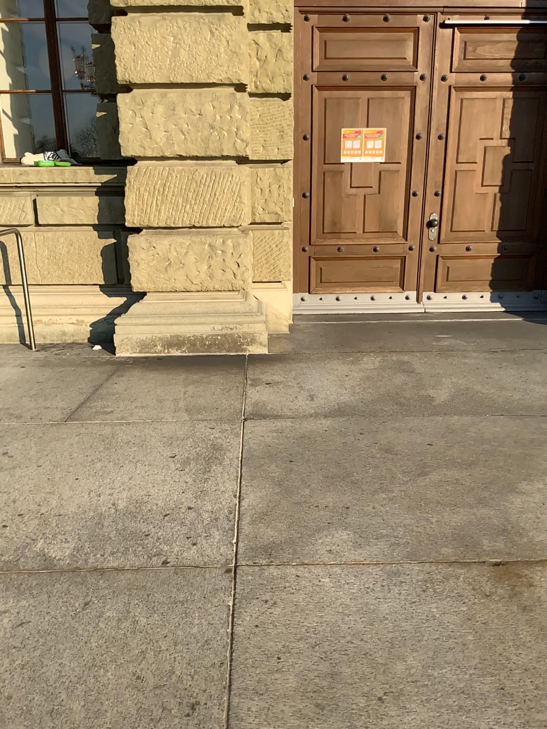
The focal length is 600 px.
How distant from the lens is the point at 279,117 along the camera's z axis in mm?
4820

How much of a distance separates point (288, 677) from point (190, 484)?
1.20m

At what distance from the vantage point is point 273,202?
15.7 feet

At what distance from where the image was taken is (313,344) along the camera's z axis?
4.89m

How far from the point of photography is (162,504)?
2.59 meters

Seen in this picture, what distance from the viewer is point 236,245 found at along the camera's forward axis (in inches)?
187

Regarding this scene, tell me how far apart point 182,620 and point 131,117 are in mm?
3725

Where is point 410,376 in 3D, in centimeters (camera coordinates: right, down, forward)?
(95, 13, 416)

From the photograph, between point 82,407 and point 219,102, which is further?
point 219,102

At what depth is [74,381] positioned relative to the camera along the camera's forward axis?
13.6 feet

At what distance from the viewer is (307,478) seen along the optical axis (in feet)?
9.22

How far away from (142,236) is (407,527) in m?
3.26

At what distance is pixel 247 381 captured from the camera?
4102mm

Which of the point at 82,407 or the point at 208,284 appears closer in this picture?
the point at 82,407

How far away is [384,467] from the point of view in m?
2.91

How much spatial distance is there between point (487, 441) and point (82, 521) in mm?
2029

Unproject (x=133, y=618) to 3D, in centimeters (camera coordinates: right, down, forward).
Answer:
(-44, 83, 191)

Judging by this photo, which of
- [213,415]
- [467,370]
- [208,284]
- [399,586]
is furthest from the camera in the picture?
[208,284]

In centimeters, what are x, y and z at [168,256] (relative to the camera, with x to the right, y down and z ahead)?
(-83, -79, 478)

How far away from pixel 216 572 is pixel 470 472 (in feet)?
4.40

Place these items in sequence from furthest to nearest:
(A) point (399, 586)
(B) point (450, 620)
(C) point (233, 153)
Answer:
(C) point (233, 153), (A) point (399, 586), (B) point (450, 620)

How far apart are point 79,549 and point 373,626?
1120 millimetres
